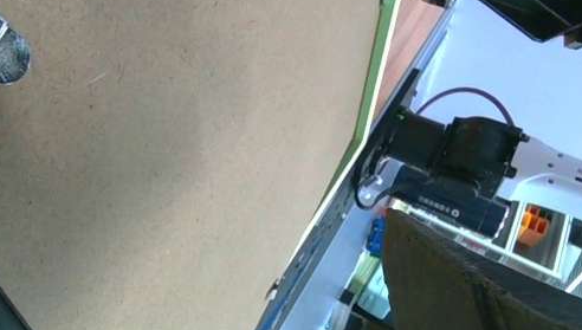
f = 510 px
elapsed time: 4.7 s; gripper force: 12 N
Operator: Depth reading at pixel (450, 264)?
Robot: about 10.7 cm
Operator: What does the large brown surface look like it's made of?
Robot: It looks like fibreboard or a similar pressed wood board.
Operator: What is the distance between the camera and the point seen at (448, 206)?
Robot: about 98.8 cm
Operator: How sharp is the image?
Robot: Somewhat soft and grainy
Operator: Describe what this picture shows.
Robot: A plain brown board with a green edge fills the left side, and black and white robotic arm parts sit beside a metal rail on the right, with an orange object in the background.
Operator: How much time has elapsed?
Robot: The elapsed time is 4.7 s.
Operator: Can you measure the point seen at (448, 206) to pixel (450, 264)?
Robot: about 92.1 cm
